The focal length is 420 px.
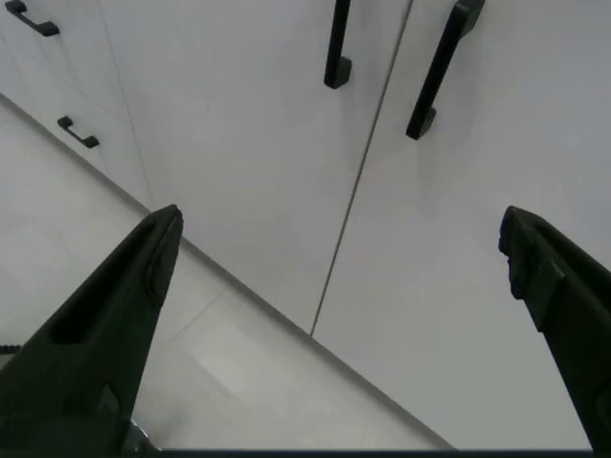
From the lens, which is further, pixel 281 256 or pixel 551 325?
pixel 281 256

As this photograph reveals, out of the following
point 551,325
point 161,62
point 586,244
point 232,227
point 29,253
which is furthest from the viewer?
point 29,253

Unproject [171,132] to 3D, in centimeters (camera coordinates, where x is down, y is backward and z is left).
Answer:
(-13.6, -59.2, 19.1)

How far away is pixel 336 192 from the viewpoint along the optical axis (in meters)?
0.434

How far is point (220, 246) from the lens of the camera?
71.6 centimetres

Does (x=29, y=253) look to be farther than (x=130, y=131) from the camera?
Yes

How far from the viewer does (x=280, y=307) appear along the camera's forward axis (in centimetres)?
71.1

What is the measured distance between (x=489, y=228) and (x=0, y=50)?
0.979 meters

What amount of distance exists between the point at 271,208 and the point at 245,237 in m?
0.119

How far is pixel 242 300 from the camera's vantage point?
84.0 cm

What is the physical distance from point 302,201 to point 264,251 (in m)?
0.165

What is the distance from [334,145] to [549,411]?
0.341 metres

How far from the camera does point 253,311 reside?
83.0cm

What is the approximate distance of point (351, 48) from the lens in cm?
31.7

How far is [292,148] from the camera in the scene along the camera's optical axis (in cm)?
43.8

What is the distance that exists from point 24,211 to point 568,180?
1019 millimetres

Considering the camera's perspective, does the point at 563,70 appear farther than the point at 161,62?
No

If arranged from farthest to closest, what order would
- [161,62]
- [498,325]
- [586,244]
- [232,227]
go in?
1. [232,227]
2. [161,62]
3. [498,325]
4. [586,244]

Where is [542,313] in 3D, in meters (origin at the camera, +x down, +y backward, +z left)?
(0.020, -0.098, -0.056)

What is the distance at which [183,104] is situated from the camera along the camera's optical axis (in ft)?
1.730

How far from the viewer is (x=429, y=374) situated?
52.6cm

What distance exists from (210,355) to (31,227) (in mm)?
491

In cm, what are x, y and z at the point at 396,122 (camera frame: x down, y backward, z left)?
(-8.5, -33.1, -7.2)
